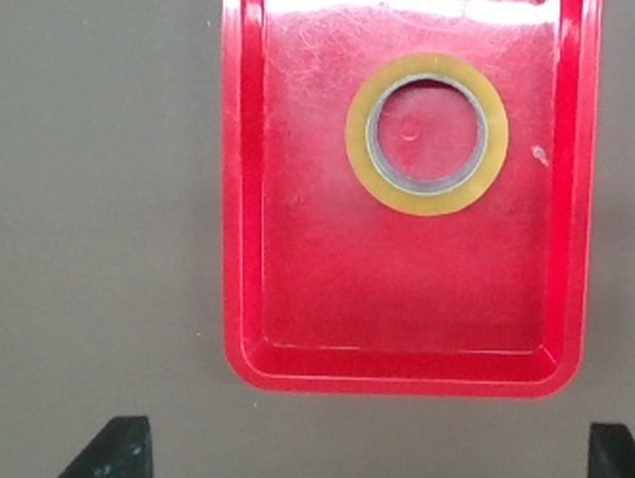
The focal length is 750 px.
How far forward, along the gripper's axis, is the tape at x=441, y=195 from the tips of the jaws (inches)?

Approximately 13.7 in.

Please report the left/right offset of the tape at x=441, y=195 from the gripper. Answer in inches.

It comes to 1.0 in to the right.

